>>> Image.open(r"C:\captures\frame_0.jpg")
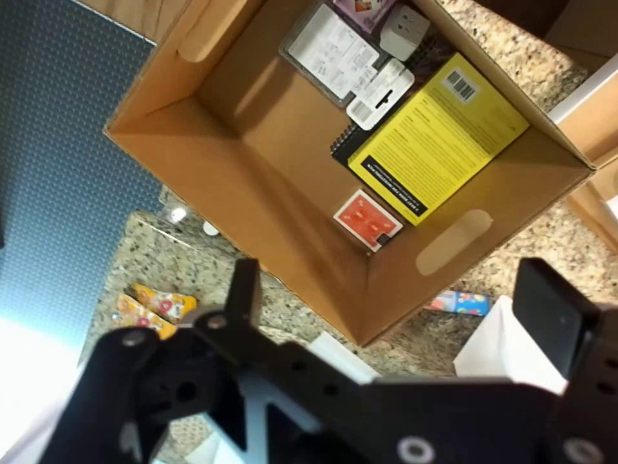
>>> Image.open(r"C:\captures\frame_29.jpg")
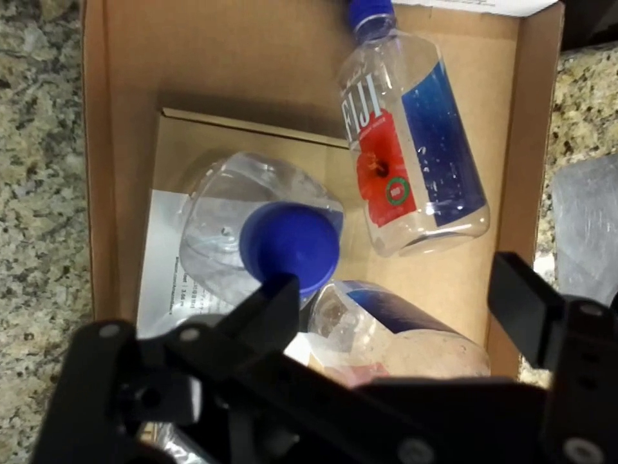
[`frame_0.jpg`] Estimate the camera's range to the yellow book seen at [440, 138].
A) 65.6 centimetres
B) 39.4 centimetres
A
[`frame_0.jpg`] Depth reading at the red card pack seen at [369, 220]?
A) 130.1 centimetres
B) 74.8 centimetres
B
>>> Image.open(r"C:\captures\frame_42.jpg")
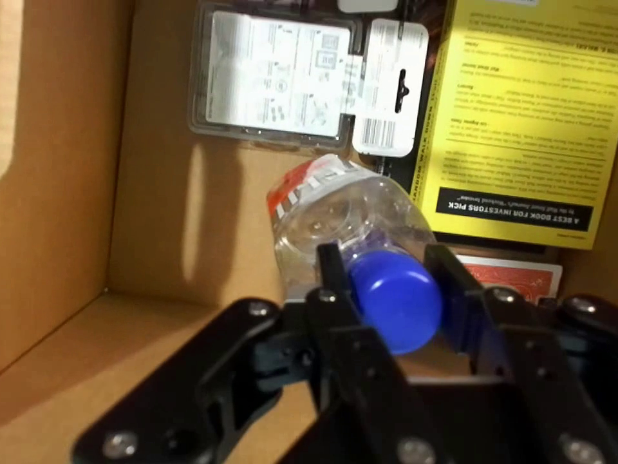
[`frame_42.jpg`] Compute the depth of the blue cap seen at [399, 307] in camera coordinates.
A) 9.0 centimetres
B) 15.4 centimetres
B
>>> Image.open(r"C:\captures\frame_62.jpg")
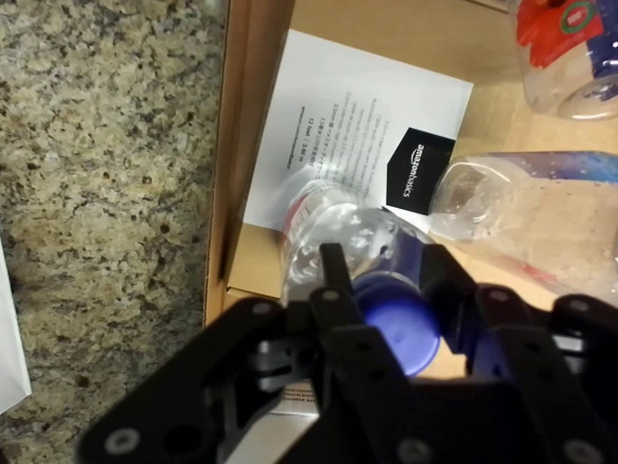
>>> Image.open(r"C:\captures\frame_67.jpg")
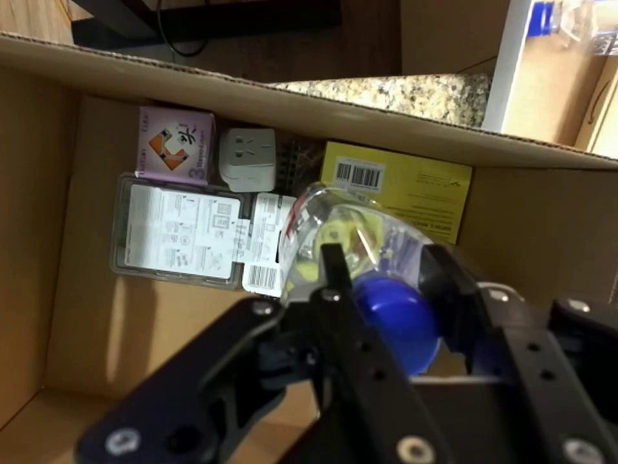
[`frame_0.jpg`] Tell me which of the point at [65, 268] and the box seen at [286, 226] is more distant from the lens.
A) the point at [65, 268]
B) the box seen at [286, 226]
A
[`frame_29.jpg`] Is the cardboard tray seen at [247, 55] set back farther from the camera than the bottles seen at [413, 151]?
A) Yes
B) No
A
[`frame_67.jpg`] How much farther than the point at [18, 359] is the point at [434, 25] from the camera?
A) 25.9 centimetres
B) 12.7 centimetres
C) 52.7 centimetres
C
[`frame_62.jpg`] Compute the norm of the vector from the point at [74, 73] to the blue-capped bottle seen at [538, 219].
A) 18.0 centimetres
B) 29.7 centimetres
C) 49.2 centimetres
B
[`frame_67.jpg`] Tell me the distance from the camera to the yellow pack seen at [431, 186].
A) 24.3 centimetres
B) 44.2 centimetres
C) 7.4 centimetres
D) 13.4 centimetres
B
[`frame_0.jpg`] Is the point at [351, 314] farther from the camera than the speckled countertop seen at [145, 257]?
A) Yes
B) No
B
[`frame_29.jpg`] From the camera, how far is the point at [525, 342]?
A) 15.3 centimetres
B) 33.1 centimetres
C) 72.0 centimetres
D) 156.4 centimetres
A
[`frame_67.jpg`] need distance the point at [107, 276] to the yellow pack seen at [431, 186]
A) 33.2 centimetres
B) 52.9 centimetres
A
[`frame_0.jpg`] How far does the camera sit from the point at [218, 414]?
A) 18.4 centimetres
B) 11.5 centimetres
B
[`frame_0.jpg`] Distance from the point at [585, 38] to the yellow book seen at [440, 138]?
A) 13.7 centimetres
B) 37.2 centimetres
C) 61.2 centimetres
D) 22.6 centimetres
C
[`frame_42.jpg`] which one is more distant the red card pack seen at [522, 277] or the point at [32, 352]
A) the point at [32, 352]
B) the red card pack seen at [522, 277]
B
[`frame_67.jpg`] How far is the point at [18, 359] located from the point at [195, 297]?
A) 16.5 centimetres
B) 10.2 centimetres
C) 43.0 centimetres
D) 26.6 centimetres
A
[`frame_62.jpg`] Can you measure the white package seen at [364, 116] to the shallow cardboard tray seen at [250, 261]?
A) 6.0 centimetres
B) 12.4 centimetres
B
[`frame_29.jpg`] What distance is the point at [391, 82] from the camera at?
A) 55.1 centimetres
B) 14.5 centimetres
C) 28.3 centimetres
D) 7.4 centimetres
C
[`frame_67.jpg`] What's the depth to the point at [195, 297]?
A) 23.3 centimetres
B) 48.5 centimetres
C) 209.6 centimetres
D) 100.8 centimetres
B
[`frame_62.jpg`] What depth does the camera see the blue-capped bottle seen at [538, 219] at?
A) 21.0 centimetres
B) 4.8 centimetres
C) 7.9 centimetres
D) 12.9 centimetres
A
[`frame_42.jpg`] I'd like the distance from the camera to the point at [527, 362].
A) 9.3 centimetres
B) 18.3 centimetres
A
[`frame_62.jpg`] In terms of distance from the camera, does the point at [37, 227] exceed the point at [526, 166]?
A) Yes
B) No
A
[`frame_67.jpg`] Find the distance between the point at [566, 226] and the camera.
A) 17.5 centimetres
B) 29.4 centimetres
B
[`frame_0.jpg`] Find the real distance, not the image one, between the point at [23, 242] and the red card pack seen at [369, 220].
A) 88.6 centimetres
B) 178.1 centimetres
B
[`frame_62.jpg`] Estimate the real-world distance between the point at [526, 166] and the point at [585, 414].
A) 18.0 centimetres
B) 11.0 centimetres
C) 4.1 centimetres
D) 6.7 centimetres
A
